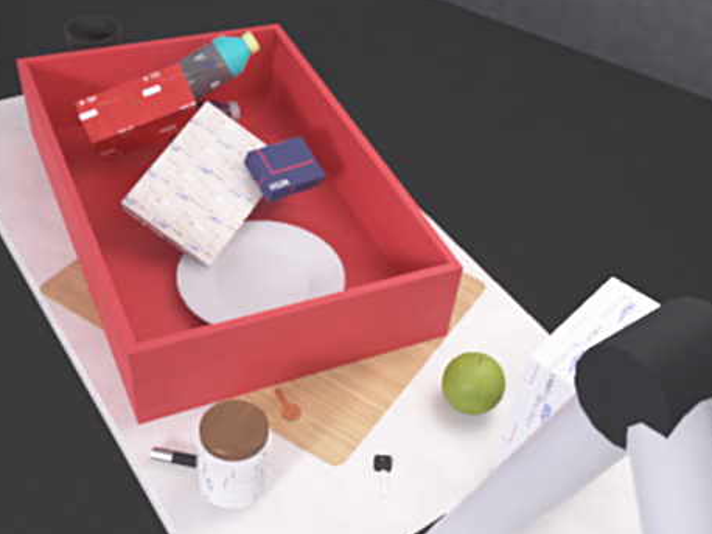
Which is closer to where the photo was taken from, the bottle at (216, 62) or the battery at (174, 457)? Return JSON.
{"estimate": "battery"}
In this picture, how far from the camera is the box at (137, 112)? Use millimeters. Return JSON.
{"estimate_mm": 1236}
Is the book at (199, 187) more remote from the camera than the spot at pixel (266, 454)? Return JSON.
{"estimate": true}
The spot at pixel (114, 24) nearer to the lens than the spot at pixel (571, 416)? Return JSON.
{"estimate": false}
Distance between the book at (199, 187) and the bottle at (216, 62) please
Use millimeters. Return JSON.
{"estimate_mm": 245}
Let me know the depth of the spot at pixel (251, 225). Use millimeters. Return JSON.
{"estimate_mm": 1233}
Estimate the real-world distance between the box at (137, 112) and the battery at (174, 457). Use millimeters. Return JSON.
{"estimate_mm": 515}
